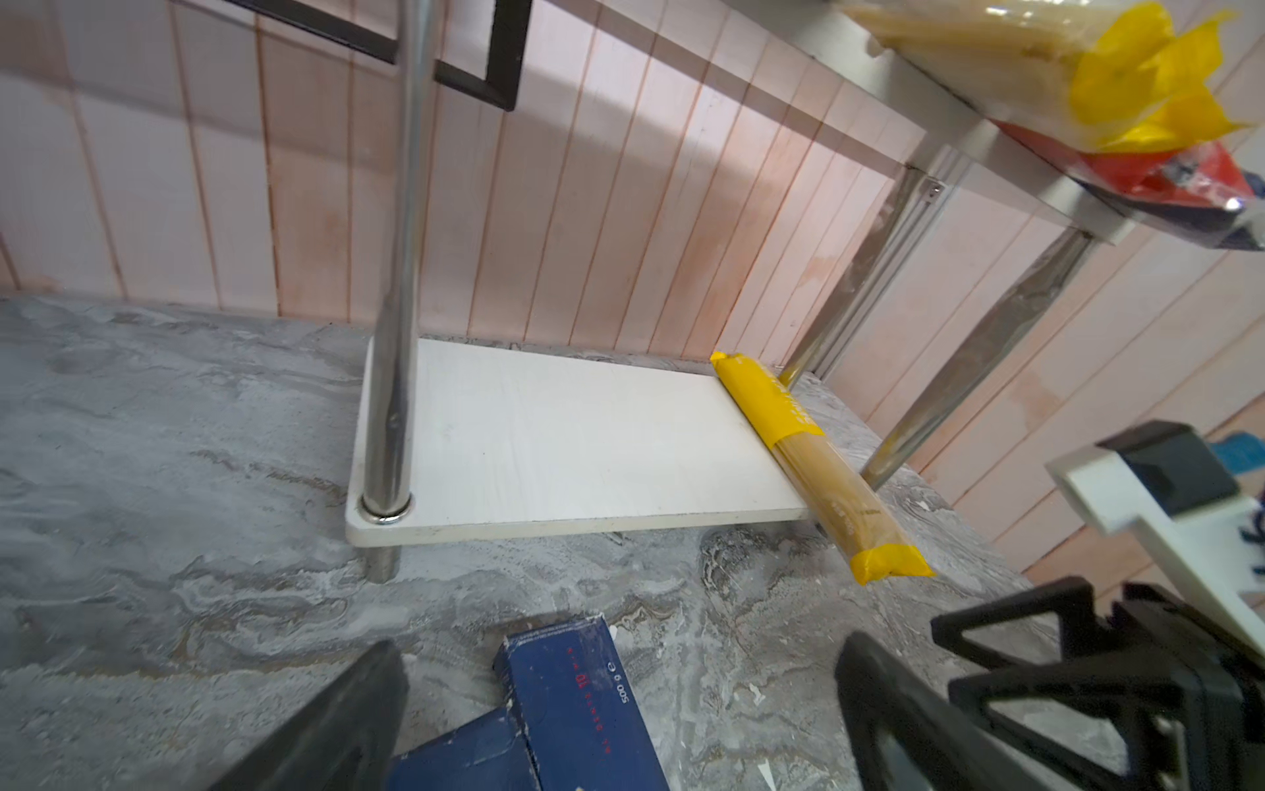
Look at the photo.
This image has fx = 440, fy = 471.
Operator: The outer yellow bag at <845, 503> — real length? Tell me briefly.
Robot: Somewhere around 283mm.
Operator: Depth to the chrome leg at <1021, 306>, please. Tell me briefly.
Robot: Somewhere near 359mm.
